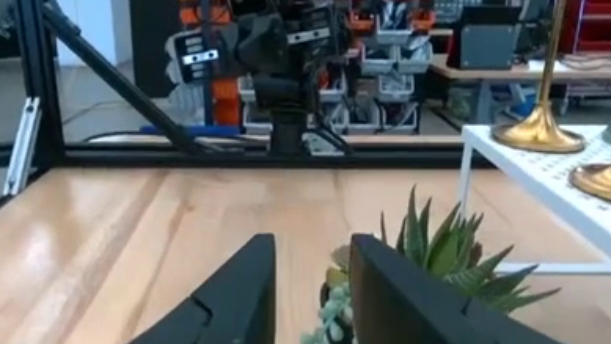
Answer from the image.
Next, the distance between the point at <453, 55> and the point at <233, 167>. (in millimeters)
1853mm

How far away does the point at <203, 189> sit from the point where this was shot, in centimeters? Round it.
67cm

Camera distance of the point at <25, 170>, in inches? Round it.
26in

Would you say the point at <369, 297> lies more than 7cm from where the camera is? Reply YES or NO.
YES

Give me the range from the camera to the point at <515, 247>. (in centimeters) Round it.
54cm

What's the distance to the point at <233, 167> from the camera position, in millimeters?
757mm

